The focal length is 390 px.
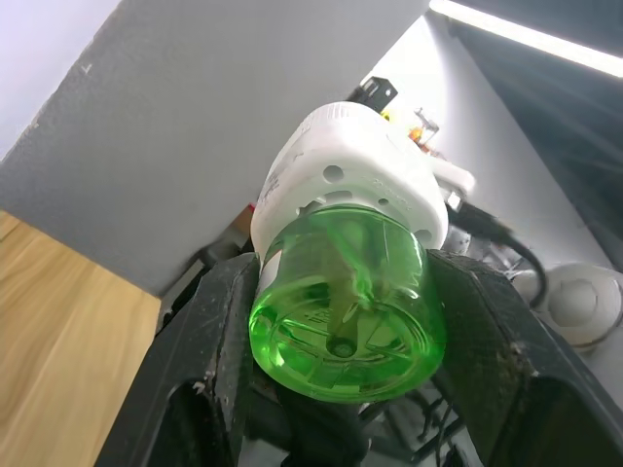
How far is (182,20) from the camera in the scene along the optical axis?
0.625m

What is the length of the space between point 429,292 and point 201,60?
2.284 feet

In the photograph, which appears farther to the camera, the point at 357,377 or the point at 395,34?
the point at 395,34

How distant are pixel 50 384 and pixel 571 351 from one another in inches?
16.03

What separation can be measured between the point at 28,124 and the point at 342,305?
2.477 ft

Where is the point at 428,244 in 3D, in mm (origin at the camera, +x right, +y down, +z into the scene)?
(34, 4, 110)

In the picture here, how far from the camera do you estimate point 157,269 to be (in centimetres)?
92.8

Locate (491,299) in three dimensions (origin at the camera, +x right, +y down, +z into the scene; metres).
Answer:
(0.033, 0.012, 0.070)

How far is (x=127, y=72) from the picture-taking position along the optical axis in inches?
25.16

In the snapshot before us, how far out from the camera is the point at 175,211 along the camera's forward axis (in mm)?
828

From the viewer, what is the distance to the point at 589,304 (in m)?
0.258

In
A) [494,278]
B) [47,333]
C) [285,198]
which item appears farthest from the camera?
[47,333]

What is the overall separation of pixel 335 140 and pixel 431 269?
41 mm

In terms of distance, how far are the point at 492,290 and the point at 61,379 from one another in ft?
1.324

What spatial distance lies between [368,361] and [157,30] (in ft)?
2.274

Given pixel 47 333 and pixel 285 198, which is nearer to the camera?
pixel 285 198

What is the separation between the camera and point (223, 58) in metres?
0.680

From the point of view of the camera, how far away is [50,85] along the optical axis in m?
0.599

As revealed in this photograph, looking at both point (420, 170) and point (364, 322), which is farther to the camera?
point (420, 170)

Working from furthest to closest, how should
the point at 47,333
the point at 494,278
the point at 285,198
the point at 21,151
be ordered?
the point at 21,151 > the point at 47,333 > the point at 285,198 > the point at 494,278

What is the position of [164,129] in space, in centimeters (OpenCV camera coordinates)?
(-27.0, -18.9, 71.0)

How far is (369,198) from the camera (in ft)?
0.342

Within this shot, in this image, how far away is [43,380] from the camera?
339 millimetres
